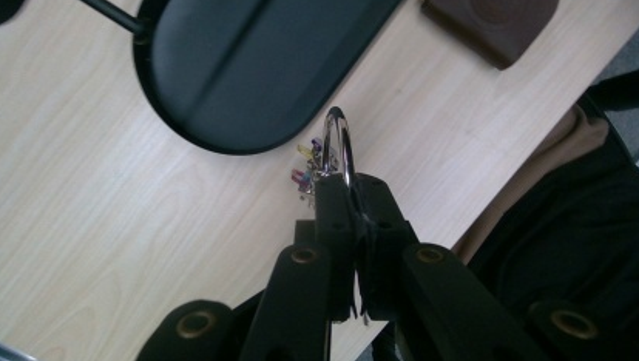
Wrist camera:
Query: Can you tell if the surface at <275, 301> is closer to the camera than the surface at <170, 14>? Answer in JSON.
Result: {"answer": true}
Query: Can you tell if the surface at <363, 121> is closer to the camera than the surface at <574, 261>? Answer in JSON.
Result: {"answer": true}
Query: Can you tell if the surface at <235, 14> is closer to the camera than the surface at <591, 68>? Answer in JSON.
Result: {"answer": true}
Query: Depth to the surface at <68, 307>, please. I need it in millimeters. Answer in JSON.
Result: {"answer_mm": 302}
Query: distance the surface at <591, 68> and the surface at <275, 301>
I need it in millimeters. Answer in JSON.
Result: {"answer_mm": 415}
